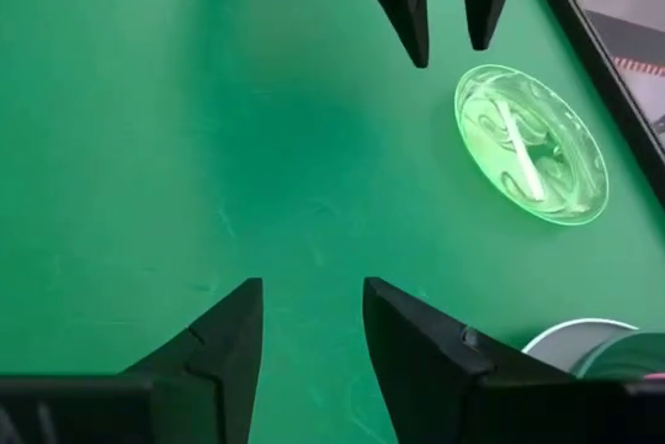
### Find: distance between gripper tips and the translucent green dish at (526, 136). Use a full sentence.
The translucent green dish at (526, 136) lies roughly 0.327m from the fingertips.

